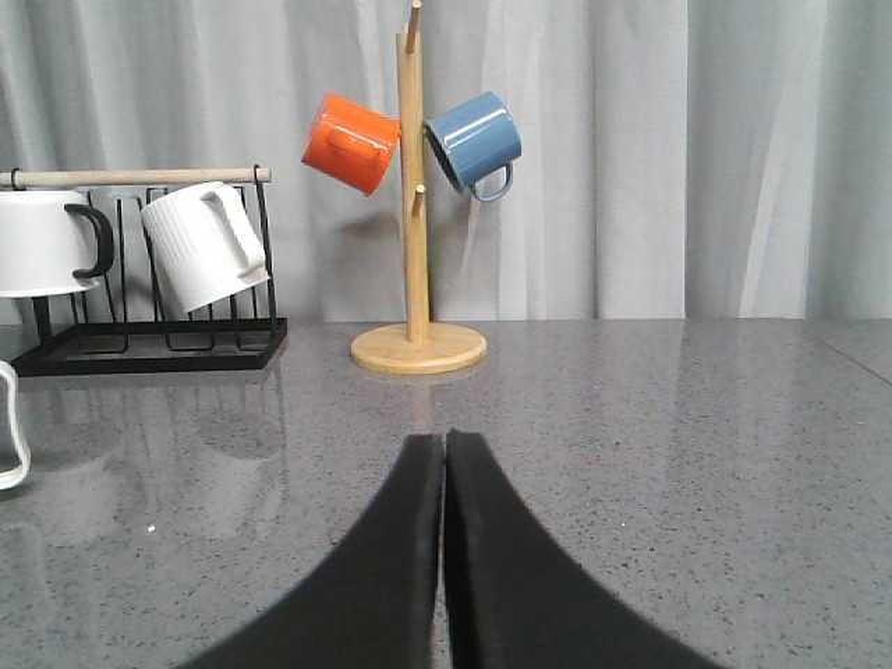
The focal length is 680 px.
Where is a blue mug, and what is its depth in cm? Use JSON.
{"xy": [474, 140], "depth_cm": 61.6}
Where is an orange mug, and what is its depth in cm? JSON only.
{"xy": [350, 144], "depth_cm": 62.0}
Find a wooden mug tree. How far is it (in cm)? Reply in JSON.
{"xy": [414, 195], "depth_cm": 62.0}
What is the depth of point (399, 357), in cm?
63.2
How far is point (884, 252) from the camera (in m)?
0.72
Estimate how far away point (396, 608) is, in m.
0.07
